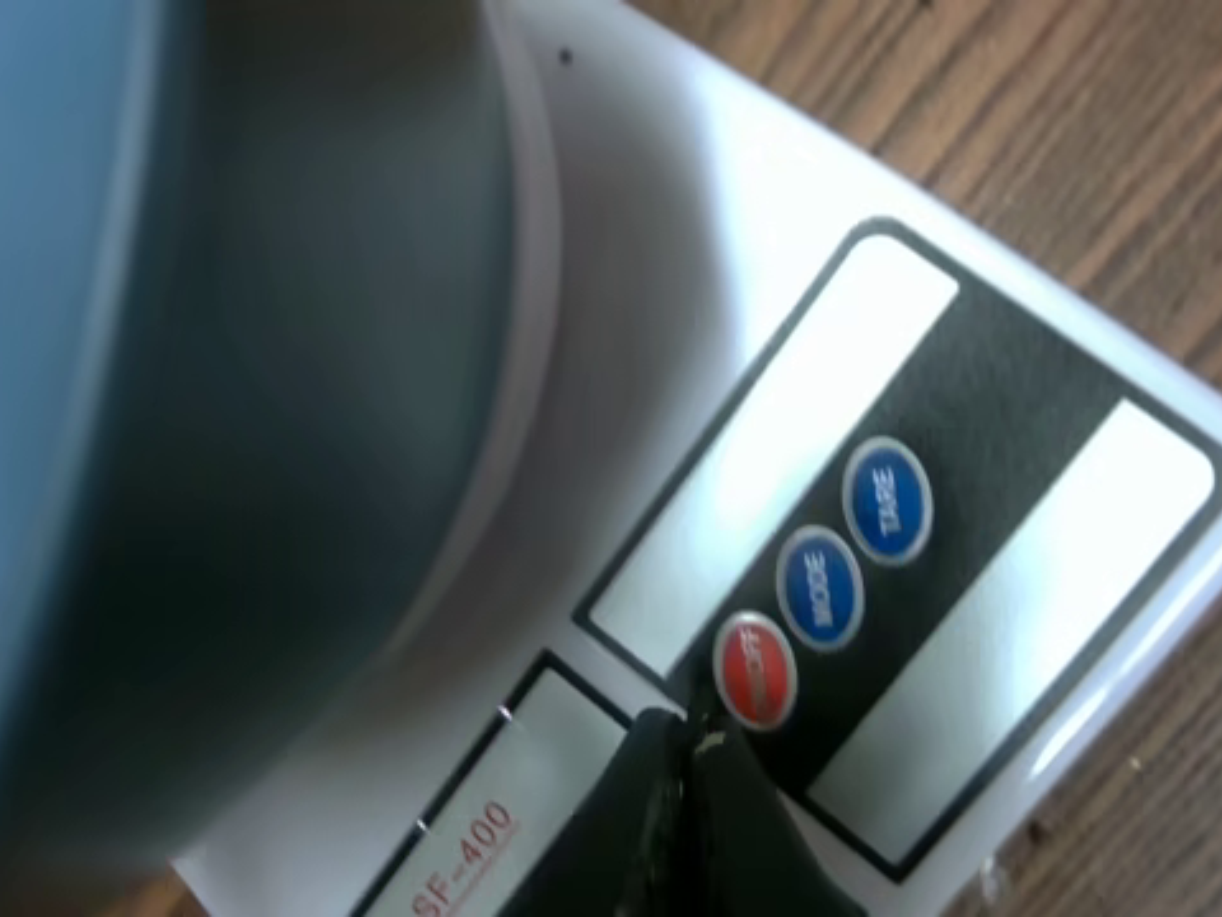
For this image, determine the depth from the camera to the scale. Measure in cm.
Around 10.0 centimeters

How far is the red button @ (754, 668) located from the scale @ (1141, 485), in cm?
Around 5.3 centimeters

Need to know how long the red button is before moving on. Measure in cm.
Around 1.6 centimeters

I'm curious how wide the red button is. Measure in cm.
Around 1.1 centimeters

